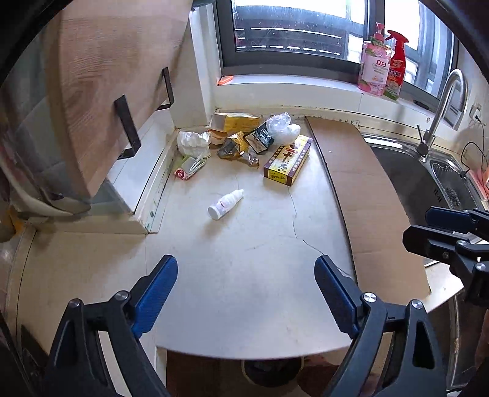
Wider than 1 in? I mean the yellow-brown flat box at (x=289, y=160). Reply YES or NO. YES
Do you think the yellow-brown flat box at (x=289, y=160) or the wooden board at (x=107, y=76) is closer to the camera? the wooden board
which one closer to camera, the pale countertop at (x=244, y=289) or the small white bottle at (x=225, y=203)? the pale countertop
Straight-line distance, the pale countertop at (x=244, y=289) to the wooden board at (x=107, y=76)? around 11.6 in
